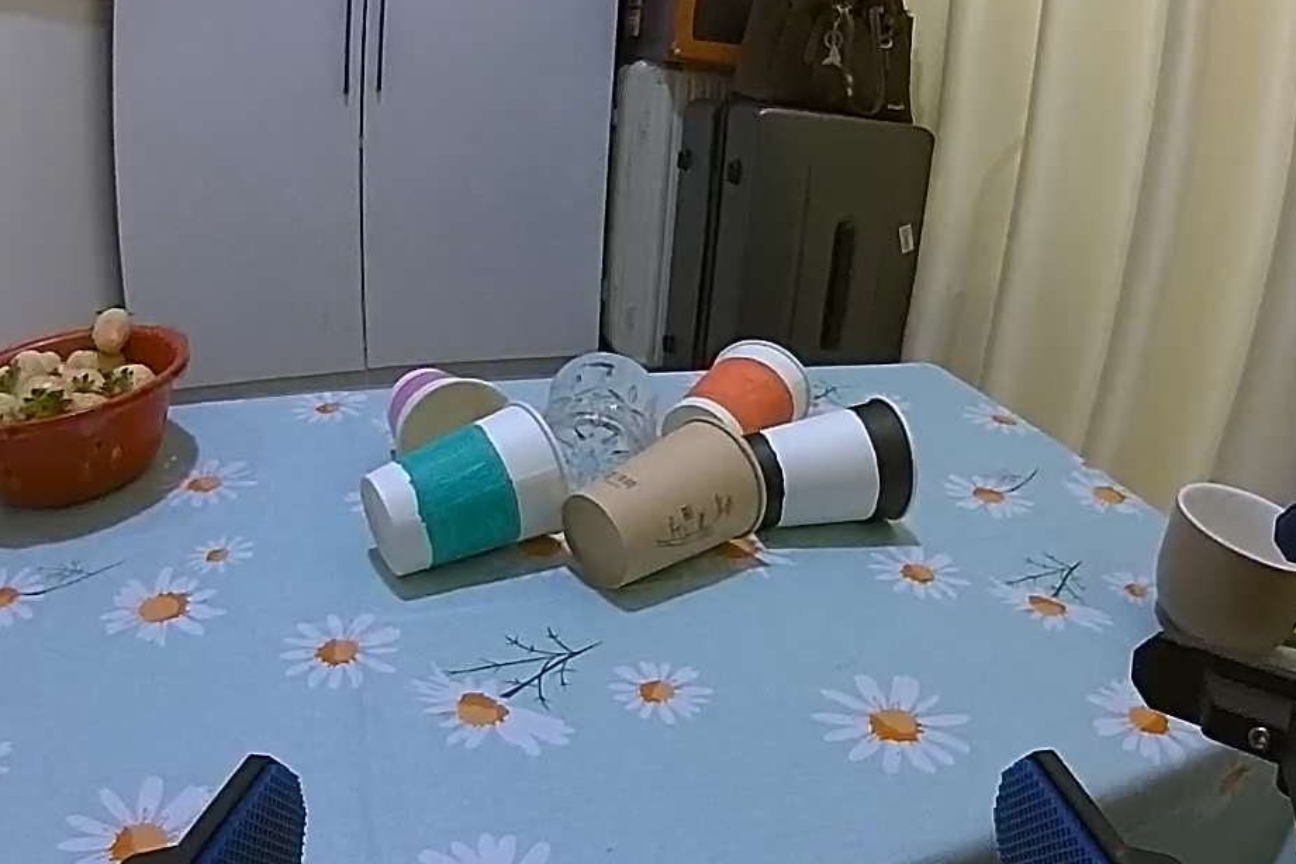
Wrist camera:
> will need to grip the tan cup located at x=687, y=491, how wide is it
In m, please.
0.057
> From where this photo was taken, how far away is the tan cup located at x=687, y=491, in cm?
42.5
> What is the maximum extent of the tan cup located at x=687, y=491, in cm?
10.3
